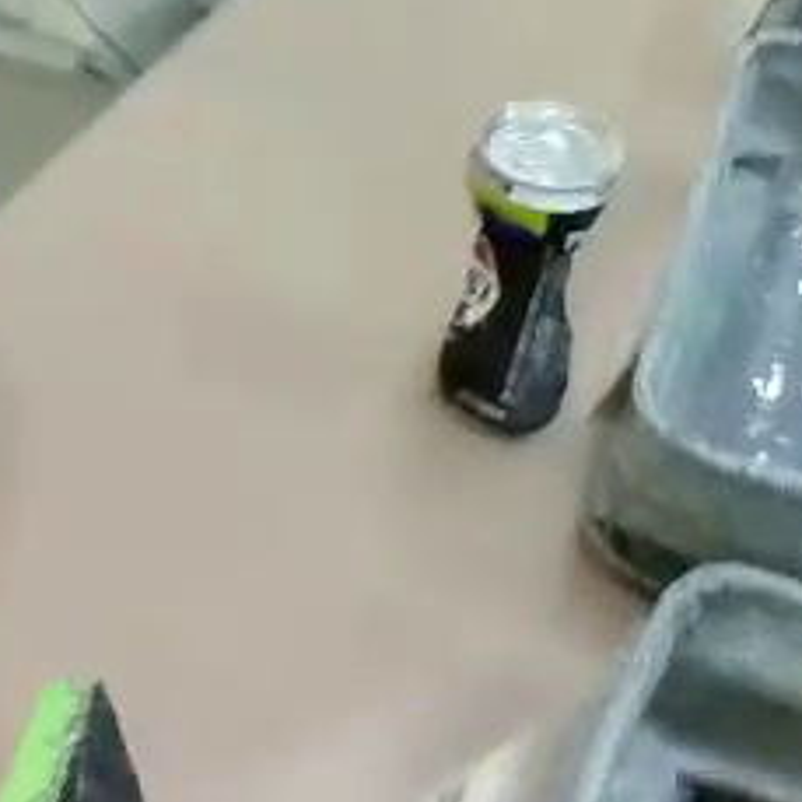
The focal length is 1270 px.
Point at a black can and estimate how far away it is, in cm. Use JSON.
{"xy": [541, 166], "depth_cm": 44.8}
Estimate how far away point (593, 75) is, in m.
0.726
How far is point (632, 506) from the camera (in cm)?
45.6
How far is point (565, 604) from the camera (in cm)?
46.9
